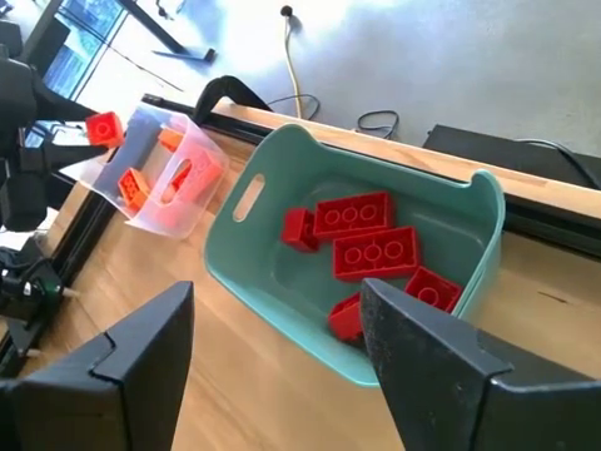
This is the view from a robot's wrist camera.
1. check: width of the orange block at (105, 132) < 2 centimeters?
no
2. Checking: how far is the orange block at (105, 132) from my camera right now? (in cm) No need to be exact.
44 centimeters
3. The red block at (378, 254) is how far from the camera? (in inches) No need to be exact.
13 inches
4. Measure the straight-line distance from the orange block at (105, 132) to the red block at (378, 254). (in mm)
308 millimeters
